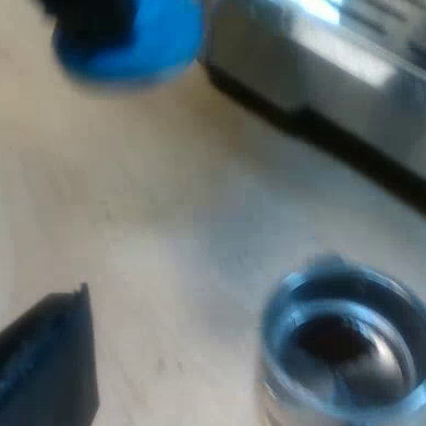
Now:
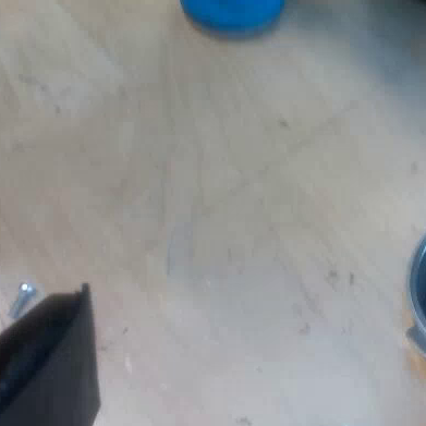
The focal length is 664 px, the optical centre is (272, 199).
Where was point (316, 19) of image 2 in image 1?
[143, 126]
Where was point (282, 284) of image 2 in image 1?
[105, 379]
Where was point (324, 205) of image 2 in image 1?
[150, 294]
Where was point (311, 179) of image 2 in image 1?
[137, 270]
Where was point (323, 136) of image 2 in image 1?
[149, 229]
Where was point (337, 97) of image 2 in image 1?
[163, 193]
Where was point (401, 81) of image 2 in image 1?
[225, 176]
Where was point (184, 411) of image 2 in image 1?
out of view
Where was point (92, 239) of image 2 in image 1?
out of view
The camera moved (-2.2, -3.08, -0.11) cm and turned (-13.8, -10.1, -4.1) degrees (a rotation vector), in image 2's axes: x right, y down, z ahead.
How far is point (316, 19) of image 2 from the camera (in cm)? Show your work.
Match in image 1: (143, 126)
Lens distortion: small
With the camera's turn undone = (143, 126) rotated by (13.8, 10.1, 4.1) degrees = (270, -46)
Parallax in y = -46 - 19 = -65 px
Pixels from centre = -46 - 199 = -245 px
Depth = (focal length * move down - pixels from centre * move ahead) / parallax = (664 * (-3.08) - (-245) * (-0.11)) / (-65) = (-2045.12 - 26.95) / (-65) = -2072.07 / (-65) = 31.9 cm
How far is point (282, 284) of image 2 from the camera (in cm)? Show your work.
Match in image 1: (105, 379)
Lens distortion: small
With the camera's turn undone = (105, 379) rotated by (13.8, 10.1, 4.1) degrees = (223, 204)
Parallax in y = 204 - 284 = -80 px
Pixels from centre = 204 - 199 = 5 px
Depth = (focal length * move down - pixels from centre * move ahead) / parallax = (664 * (-3.08) - 5 * (-0.11)) / (-80) = (-2045.12 - (-0.55)) / (-80) = -2044.57 / (-80) = 25.6 cm
